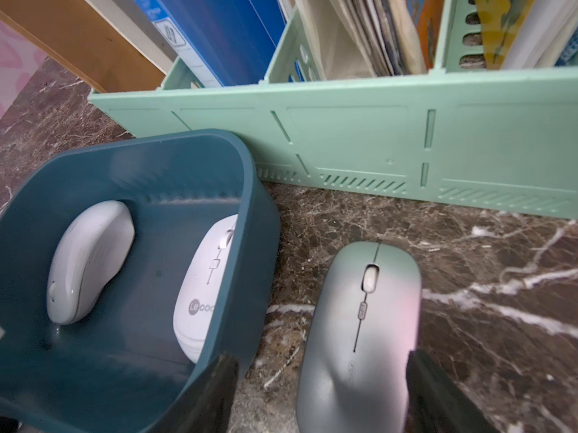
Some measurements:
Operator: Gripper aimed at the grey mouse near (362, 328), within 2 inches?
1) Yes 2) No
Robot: 1) Yes
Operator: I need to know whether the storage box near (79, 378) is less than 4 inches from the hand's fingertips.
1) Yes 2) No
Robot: 2) No
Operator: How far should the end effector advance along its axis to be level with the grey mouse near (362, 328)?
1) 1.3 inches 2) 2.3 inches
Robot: 1) 1.3 inches
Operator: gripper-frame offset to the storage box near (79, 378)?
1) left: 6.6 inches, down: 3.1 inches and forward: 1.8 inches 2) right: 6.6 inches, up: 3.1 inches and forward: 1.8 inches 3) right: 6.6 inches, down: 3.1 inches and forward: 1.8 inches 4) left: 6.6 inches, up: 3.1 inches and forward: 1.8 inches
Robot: 1) left: 6.6 inches, down: 3.1 inches and forward: 1.8 inches
